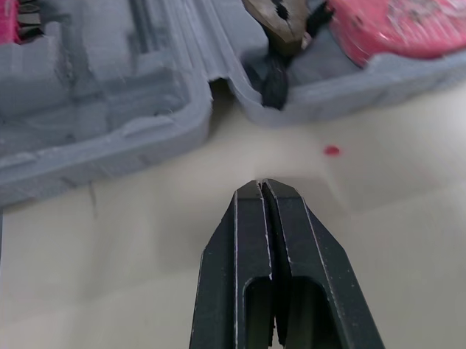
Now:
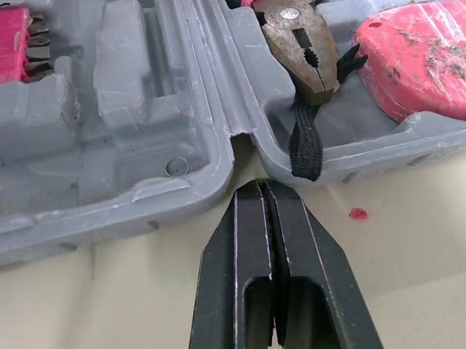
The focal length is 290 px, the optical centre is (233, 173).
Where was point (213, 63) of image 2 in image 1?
[192, 20]
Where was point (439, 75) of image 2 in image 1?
[397, 20]
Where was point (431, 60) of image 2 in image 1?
[391, 7]
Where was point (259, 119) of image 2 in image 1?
[234, 64]
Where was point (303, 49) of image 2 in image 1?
[275, 5]
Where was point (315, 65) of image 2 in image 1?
[286, 18]
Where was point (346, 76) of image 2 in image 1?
[317, 30]
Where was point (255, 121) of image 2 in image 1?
[230, 65]
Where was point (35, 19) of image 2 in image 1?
out of view
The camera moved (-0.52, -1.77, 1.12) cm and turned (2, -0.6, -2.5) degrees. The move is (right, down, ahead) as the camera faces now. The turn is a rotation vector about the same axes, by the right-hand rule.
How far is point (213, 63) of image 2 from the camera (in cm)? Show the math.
Same point in image 1: (192, 20)
Lens distortion: small
Corrected for the turn = (192, 20) rotated by (-2, 0.6, 2.5) degrees = (202, 31)
Shift in y = 31 - 63 = -32 px
Pixels from centre = 31 - 173 = -142 px
Depth = (focal length × move down - pixels from centre × move ahead) / shift = (290 × (-1.77) - (-142) × 1.12) / (-32) = (-513.3 - (-159.04)) / (-32) = -354.26 / (-32) = 11.1 cm
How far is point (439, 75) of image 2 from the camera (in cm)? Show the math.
Same point in image 1: (397, 20)
Lens distortion: small
Corrected for the turn = (397, 20) rotated by (-2, 0.6, 2.5) degrees = (404, 39)
Shift in y = 39 - 75 = -36 px
Pixels from centre = 39 - 173 = -134 px
Depth = (focal length × move down - pixels from centre × move ahead) / shift = (290 × (-1.77) - (-134) × 1.12) / (-36) = (-513.3 - (-150.08)) / (-36) = -363.22 / (-36) = 10.1 cm
